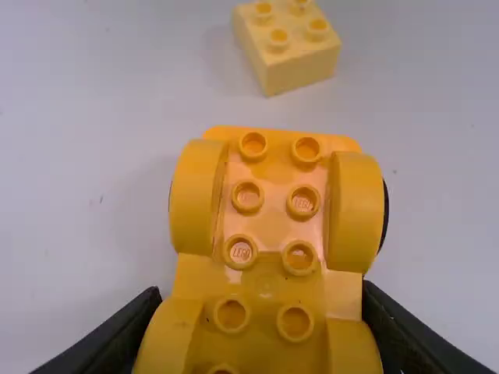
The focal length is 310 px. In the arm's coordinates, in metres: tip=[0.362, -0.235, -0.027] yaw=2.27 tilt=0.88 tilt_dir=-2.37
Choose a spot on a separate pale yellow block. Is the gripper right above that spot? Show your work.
Separate pale yellow block: pixel (287, 49)
Where the gripper would land: (257, 300)
Offset right in the image ≈ 0.014 m
Offset up in the image ≈ 0.089 m
Image right, in the arm's axes = (cos(yaw), sin(yaw)) = (cos(2.27), sin(2.27)) = (-0.644, 0.765)
Image up, in the arm's axes = (-sin(yaw), cos(yaw)) = (-0.765, -0.644)
Move = offset right × image right + offset up × image up = 0.014 × (-0.644, 0.765) + 0.089 × (-0.765, -0.644) = (-0.077, -0.047) m
New position = tip + move = (0.362, -0.235) + (-0.077, -0.047) = (0.285, -0.282) m
Distance to move = √((-0.077)² + (-0.047)²) = 0.090 m
Lined up (within 0.02 m)? 0.090 ≥ 0.02, so no
